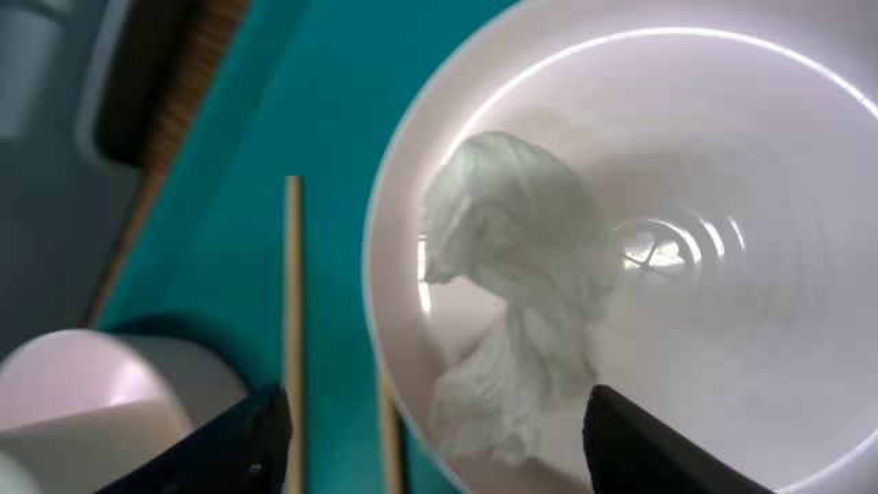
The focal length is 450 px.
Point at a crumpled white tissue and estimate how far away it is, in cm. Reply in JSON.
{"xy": [515, 275], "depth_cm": 15.5}
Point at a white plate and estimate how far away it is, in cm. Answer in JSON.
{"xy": [726, 206], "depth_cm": 14.3}
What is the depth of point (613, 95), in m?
0.15
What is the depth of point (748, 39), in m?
0.14
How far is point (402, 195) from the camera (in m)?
0.16
